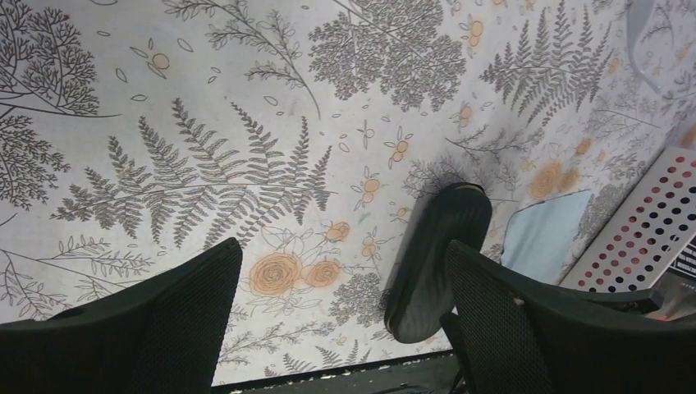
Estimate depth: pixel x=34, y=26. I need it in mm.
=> 148 millimeters
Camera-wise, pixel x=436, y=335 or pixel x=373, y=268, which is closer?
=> Pixel x=373, y=268
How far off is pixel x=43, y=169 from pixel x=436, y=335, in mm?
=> 387 millimeters
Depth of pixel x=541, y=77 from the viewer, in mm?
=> 295 millimeters
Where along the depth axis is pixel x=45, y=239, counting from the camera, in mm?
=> 185 millimeters
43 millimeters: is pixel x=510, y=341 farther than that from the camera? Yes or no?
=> Yes
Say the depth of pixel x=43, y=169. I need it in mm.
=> 171 millimeters
